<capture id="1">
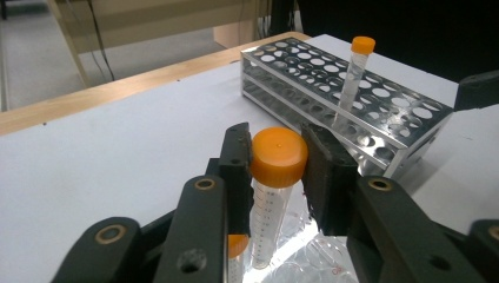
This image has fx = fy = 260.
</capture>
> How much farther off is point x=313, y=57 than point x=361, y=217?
279 mm
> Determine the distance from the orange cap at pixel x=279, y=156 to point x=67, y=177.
277 mm
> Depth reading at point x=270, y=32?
1545 mm
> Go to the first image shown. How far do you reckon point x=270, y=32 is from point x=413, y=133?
1468 mm
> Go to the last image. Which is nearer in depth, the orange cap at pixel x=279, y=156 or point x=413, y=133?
the orange cap at pixel x=279, y=156
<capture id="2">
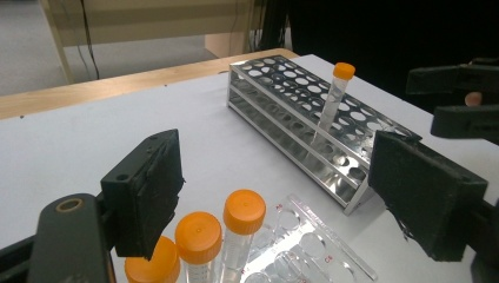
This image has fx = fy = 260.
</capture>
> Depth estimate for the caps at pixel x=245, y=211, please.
123 mm
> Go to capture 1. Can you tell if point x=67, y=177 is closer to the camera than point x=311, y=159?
no
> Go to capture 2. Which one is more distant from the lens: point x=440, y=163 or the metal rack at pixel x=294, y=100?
the metal rack at pixel x=294, y=100
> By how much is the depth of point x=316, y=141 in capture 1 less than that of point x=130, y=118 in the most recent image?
267 mm
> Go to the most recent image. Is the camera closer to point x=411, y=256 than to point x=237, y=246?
no
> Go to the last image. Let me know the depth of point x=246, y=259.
154 mm
